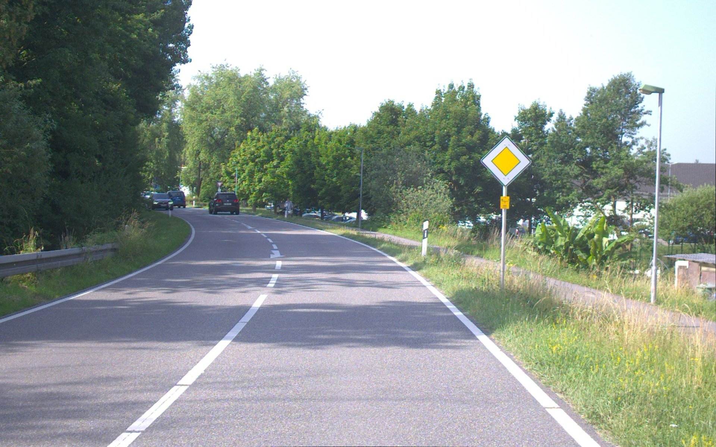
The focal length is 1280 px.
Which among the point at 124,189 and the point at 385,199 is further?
the point at 385,199

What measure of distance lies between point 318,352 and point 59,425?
5.06 meters

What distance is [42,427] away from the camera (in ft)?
29.6

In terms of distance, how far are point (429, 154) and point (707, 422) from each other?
226 feet

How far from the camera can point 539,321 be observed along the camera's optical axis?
1689 cm

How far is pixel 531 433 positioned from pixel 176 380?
3709 millimetres

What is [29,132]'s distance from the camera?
3304 centimetres

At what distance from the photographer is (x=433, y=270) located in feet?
95.9

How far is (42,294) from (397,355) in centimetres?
873

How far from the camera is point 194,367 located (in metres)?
12.4

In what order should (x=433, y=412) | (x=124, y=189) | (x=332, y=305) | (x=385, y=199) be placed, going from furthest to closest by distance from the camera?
(x=385, y=199) → (x=124, y=189) → (x=332, y=305) → (x=433, y=412)

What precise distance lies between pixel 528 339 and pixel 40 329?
6.20m

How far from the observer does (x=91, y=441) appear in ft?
27.7

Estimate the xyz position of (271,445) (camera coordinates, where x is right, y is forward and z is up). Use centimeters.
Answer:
(-56, 843, -149)

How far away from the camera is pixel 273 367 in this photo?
41.2ft

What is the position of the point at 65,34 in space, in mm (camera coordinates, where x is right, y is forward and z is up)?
(-9456, 41633, 5980)

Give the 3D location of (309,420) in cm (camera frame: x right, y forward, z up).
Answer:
(-34, 947, -148)

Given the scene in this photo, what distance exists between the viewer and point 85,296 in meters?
22.0

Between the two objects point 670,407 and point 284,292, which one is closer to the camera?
point 670,407

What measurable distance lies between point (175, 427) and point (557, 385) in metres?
3.65

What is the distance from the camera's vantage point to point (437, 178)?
7500 centimetres

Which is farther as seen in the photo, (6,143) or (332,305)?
(6,143)

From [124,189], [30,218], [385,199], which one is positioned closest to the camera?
[30,218]
